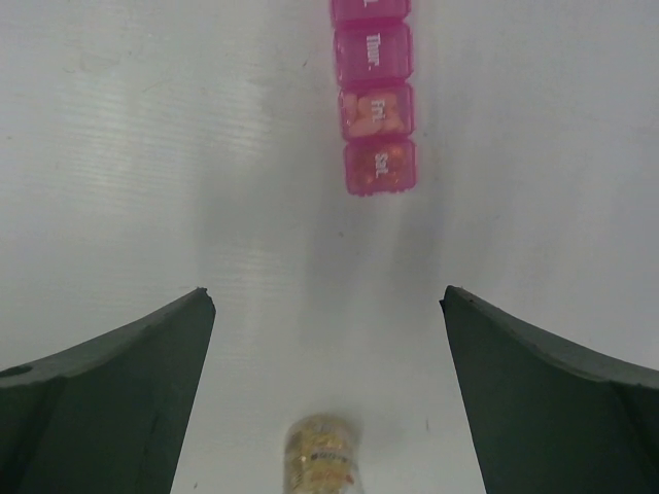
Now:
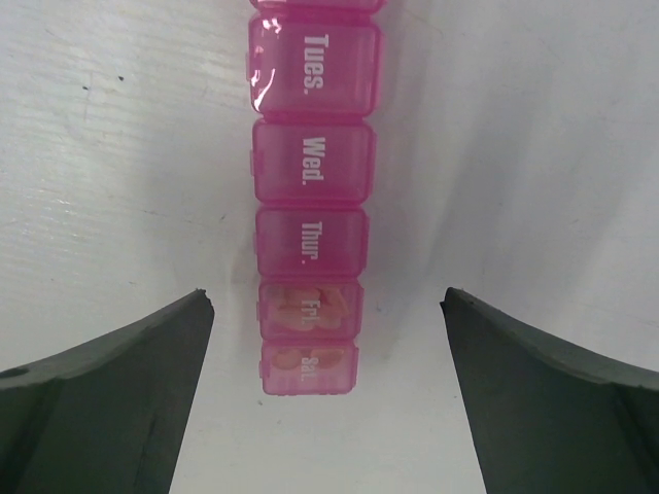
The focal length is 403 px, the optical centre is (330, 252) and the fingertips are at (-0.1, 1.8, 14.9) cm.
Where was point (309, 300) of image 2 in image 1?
[376, 101]
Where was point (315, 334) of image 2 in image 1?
[383, 134]
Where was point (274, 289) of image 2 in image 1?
[350, 99]
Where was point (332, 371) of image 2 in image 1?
[398, 167]
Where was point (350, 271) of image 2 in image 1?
[403, 73]
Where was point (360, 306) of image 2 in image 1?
[413, 106]
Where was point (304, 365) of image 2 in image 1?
[377, 162]
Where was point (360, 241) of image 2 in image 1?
[408, 47]
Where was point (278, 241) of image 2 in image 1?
[350, 54]
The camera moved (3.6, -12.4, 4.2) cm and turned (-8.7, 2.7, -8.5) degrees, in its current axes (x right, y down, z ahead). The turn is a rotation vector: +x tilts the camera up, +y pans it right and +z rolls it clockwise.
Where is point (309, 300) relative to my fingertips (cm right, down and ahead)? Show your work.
In image 1: (376, 101)
Lens distortion: small
Corrected for the turn = (376, 101) rotated by (8.7, -2.7, 8.5) degrees = (387, 36)
Parallax in y = 36 - 300 = -264 px
Pixels from centre = 36 - 252 = -216 px
Depth = (focal length × move down - pixels from centre × move ahead) / parallax = (403 × (-12.4) - (-216) × 4.2) / (-264) = (-4997.2 - (-907.2)) / (-264) = -4090 / (-264) = 15.5 cm
Right of the camera = (x - centre x) × depth / focal length = (309 - 330) × 15.5 / 403 = -0.8 cm
Down from the camera = (y - centre y) × depth / focal length = (300 - 252) × 15.5 / 403 = 1.8 cm
Offset = (right, down, depth) - fingertips = (-0.8, 1.8, 15.5) - (-0.1, 1.8, 14.9) = (-0.7, 0.0, 0.6) cm
Between the fingers? yes
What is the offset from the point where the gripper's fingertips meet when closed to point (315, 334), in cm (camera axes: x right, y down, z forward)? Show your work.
In image 1: (383, 134)
Lens distortion: small
Corrected for the turn = (383, 134) rotated by (8.7, -2.7, 8.5) degrees = (389, 74)
Parallax in y = 74 - 334 = -260 px
Pixels from centre = 74 - 252 = -178 px
Depth = (focal length × move down - pixels from centre × move ahead) / parallax = (403 × (-12.4) - (-178) × 4.2) / (-260) = (-4997.2 - (-747.6)) / (-260) = -4249.6 / (-260) = 16.3 cm
Right of the camera = (x - centre x) × depth / focal length = (315 - 330) × 16.3 / 403 = -0.6 cm
Down from the camera = (y - centre y) × depth / focal length = (334 - 252) × 16.3 / 403 = 3.3 cm
Offset = (right, down, depth) - fingertips = (-0.6, 3.3, 16.3) - (-0.1, 1.8, 14.9) = (-0.5, 1.5, 1.4) cm
Between the fingers? no
